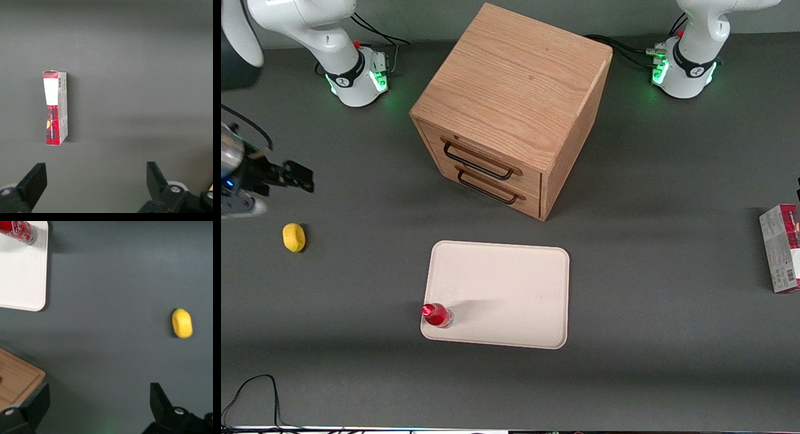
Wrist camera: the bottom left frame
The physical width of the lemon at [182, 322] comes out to 5 cm.
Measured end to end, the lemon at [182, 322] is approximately 8 cm.
